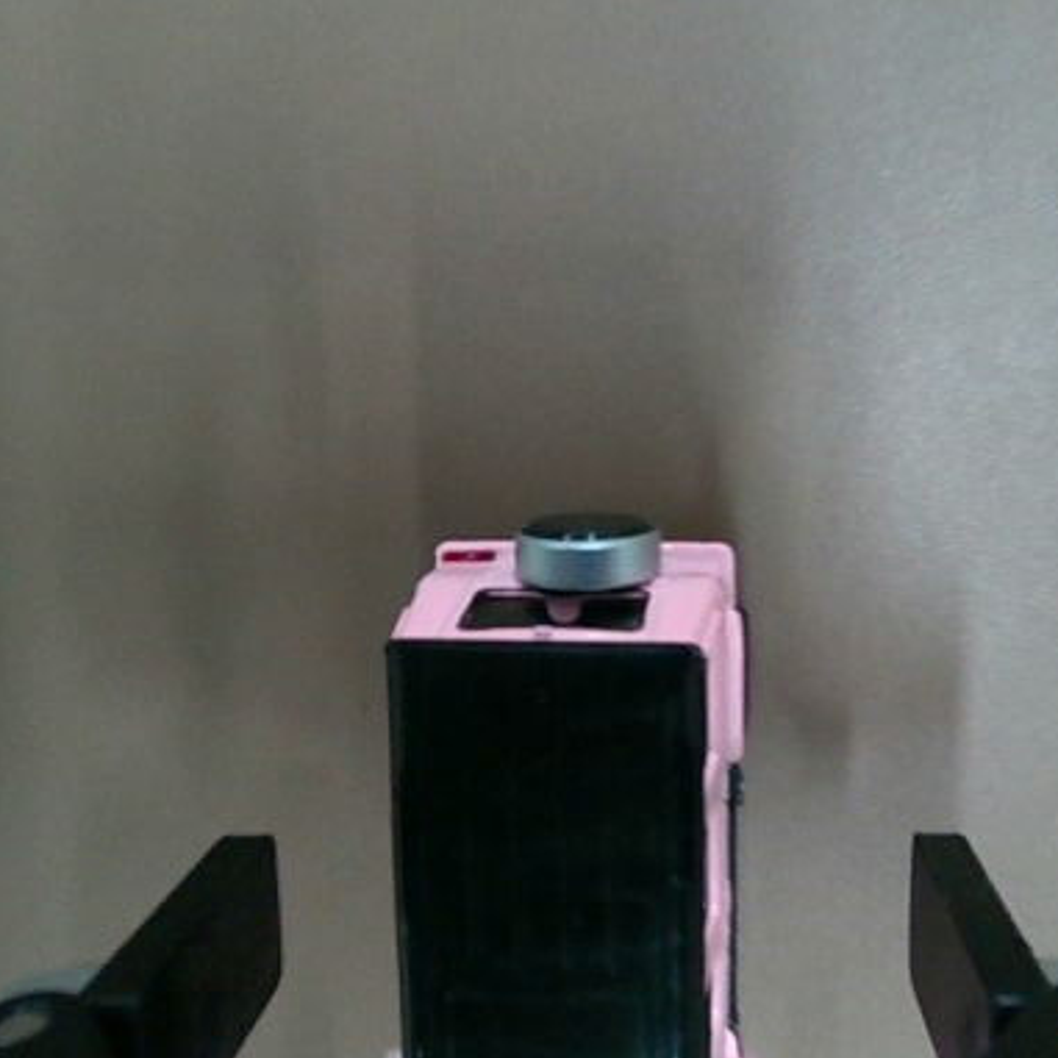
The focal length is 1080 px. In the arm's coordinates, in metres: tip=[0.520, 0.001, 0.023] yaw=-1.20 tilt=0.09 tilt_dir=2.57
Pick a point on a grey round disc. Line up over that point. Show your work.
Grey round disc: at (592, 553)
Going straight down, the gripper lands at: (596, 854)
Offset right in the image ≈ 0.002 m
Offset up in the image ≈ 0.050 m
Image right, in the arm's axes = (cos(yaw), sin(yaw)) = (cos(-1.20), sin(-1.20)) = (0.362, -0.932)
Image up, in the arm's axes = (-sin(yaw), cos(yaw)) = (0.932, 0.362)
Move = offset right × image right + offset up × image up = 0.002 × (0.362, -0.932) + 0.050 × (0.932, 0.362) = (0.047, 0.016) m
Target = tip + move = (0.520, 0.001) + (0.047, 0.016) = (0.567, 0.017) m
Length of the move = √(0.047² + 0.016²) = 0.050 m
Lined up before the move (within 0.02 m)? 0.050 ≥ 0.02, so no
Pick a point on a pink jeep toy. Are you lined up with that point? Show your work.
Pink jeep toy: at (576, 853)
Going straight down, the gripper lands at: (596, 854)
Offset right in the image ≈ 0.001 m
Offset up in the image ≈ 0.014 m
Image right, in the arm's axes = (cos(yaw), sin(yaw)) = (cos(-1.20), sin(-1.20)) = (0.362, -0.932)
Image up, in the arm's axes = (-sin(yaw), cos(yaw)) = (0.932, 0.362)
Move = offset right × image right + offset up × image up = 0.001 × (0.362, -0.932) + 0.014 × (0.932, 0.362) = (0.013, 0.004) m
Target = tip + move = (0.520, 0.001) + (0.013, 0.004) = (0.533, 0.005) m
Length of the move = √(0.013² + 0.004²) = 0.014 m
Lined up (within 0.02 m)? 0.014 < 0.02, so yes
